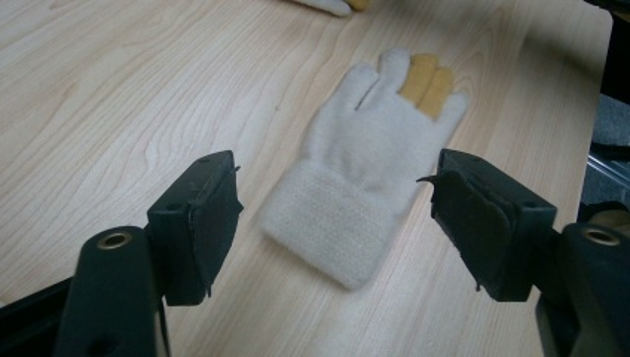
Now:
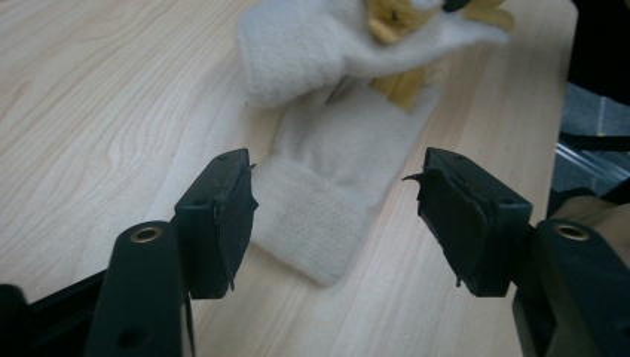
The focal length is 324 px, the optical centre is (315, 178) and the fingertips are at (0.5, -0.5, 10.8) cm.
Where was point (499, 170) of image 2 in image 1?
[527, 180]
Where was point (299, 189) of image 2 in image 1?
[328, 194]
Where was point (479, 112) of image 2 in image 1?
[507, 121]
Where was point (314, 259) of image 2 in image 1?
[341, 263]
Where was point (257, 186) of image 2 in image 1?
[287, 190]
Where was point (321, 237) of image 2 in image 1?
[349, 241]
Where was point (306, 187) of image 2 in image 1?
[334, 192]
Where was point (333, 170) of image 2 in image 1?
[362, 176]
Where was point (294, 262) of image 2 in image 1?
[322, 265]
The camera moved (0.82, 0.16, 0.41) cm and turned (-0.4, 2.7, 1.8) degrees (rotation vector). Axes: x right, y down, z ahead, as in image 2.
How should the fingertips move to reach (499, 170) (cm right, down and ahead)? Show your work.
In image 1: (527, 180)
Lens distortion: small
Corrected for the turn = (527, 180) rotated by (0.4, -2.7, -1.8) degrees = (506, 171)
Disparity in x = 506 - 499 = 7 px, too small to triangulate
Depth ≈ 25.5 cm
Right of the camera ≈ 14.7 cm
Down from the camera ≈ -0.7 cm
Offset = (right, down, depth) - fingertips = (14.7, -0.7, 25.5) - (0.5, -0.5, 10.8) = (14.2, -0.2, 14.7) cm
If I closed now, would that point be between the fingertips? no
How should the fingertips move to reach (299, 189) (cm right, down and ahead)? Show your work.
In image 1: (328, 194)
Lens distortion: small
Corrected for the turn = (328, 194) rotated by (0.4, -2.7, -1.8) degrees = (313, 192)
Disparity in x = 313 - 299 = 14 px
Pixels from centre = 313 - 315 = -2 px
Depth = (focal length × move right - pixels from centre × move ahead) / disparity = (324 × 0.82 - (-2) × 0.41) / 14 = (265.68 - (-0.82)) / 14 = 266.5 / 14 = 19.0 cm
Right of the camera = (x - centre x) × depth / focal length = (299 - 315) × 19.0 / 324 = -0.9 cm
Down from the camera = (y - centre y) × depth / focal length = (189 - 178) × 19.0 / 324 = 0.6 cm
Offset = (right, down, depth) - fingertips = (-0.9, 0.6, 19.0) - (0.5, -0.5, 10.8) = (-1.4, 1.1, 8.2) cm
If I closed now, would that point be between the fingertips? no
